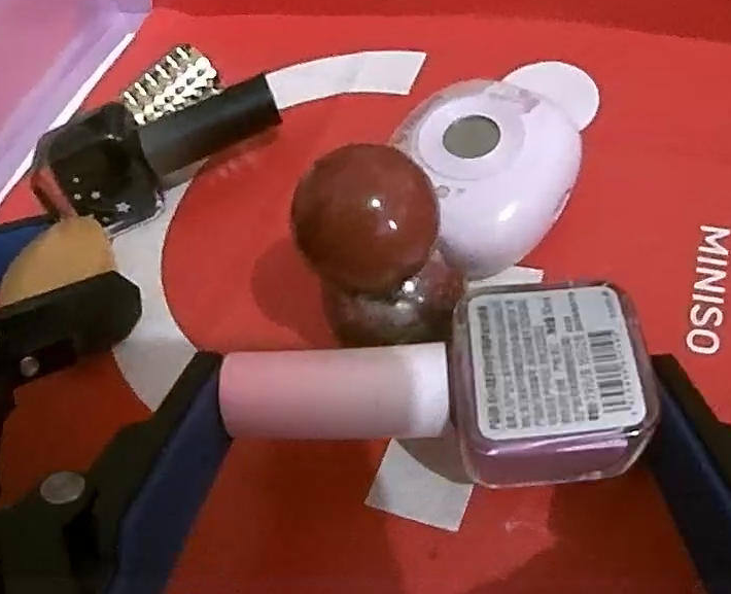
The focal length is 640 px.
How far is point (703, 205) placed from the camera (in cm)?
14.1

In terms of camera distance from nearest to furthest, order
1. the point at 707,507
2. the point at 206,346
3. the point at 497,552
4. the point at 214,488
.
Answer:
the point at 707,507, the point at 497,552, the point at 214,488, the point at 206,346

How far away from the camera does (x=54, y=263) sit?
0.527 ft

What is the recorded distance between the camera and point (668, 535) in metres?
0.106

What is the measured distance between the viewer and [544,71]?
177mm

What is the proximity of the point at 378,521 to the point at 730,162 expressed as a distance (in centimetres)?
12.5

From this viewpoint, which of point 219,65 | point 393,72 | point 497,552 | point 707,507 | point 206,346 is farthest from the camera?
point 219,65

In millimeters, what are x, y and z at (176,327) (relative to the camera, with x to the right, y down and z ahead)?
(-50, 9, 164)

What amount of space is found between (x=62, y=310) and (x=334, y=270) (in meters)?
0.074

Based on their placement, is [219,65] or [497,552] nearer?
[497,552]

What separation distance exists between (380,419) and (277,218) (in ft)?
0.270

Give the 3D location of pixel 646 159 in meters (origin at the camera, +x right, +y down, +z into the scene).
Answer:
(0.074, -0.035, 0.153)

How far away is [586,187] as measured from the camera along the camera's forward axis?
15.4cm

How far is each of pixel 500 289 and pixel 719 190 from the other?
74 millimetres

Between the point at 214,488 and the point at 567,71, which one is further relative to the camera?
the point at 567,71

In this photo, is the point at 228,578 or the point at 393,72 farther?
the point at 393,72

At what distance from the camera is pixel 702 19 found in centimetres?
15.9

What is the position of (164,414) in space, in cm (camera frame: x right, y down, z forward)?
(-3.2, 2.0, 9.8)

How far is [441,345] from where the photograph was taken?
0.375 ft

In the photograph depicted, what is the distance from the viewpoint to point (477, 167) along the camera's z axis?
5.45 inches

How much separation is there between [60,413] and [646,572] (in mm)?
145

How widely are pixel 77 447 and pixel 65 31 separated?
7.59 inches

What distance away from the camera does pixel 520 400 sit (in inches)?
3.99
